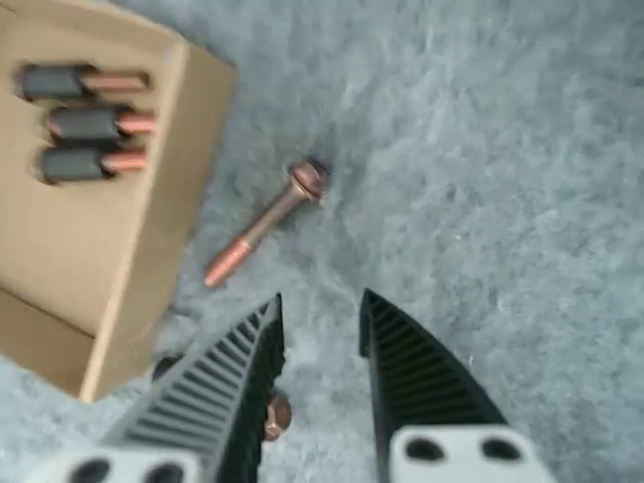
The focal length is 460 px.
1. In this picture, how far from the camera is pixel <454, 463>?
7.0 cm.
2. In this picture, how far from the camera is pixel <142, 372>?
21.7 cm.
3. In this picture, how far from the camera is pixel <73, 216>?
22.4 cm.
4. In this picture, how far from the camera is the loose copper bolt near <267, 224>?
19.0 cm.
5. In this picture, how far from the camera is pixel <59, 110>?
20.7 cm.
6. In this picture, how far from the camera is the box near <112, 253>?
22.0 cm.
